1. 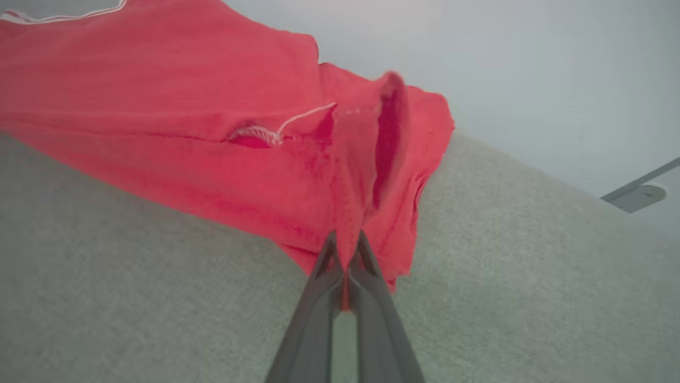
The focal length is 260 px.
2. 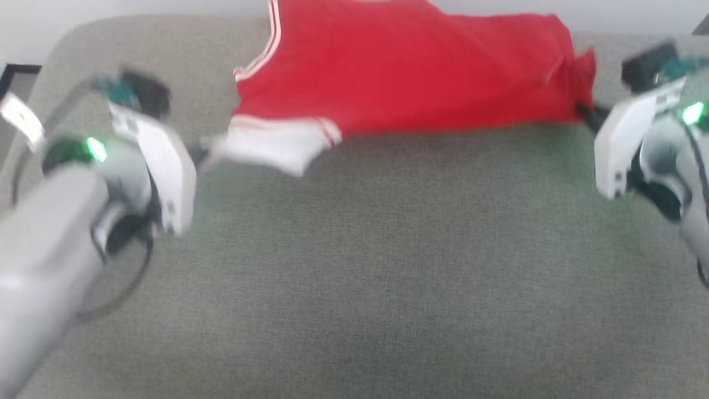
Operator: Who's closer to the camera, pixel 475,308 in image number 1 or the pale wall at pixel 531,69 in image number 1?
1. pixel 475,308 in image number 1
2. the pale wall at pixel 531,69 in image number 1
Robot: 1
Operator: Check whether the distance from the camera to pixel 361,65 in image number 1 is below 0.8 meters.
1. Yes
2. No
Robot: 1
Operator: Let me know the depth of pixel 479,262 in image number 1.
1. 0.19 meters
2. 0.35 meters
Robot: 1
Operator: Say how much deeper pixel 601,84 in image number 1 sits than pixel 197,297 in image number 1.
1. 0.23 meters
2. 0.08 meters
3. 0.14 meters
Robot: 3
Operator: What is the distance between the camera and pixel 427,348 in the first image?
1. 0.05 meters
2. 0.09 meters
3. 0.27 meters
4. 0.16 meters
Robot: 4
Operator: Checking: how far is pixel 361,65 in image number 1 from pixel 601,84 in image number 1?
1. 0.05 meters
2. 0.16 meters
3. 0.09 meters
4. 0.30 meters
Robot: 4
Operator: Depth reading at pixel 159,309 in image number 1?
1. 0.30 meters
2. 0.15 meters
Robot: 2
